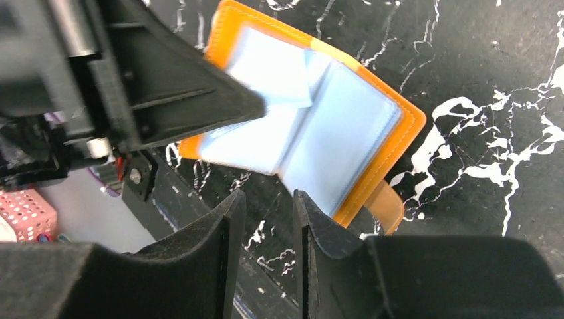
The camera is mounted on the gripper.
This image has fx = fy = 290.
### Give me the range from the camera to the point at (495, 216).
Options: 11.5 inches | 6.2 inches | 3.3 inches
6.2 inches

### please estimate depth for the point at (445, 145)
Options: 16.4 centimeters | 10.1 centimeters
16.4 centimeters

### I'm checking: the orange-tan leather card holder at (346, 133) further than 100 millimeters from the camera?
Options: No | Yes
Yes

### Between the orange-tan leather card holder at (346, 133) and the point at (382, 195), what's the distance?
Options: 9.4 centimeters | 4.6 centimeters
4.6 centimeters

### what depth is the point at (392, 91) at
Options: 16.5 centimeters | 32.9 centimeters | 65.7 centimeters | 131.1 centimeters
16.5 centimeters

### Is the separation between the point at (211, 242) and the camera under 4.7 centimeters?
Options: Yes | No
No

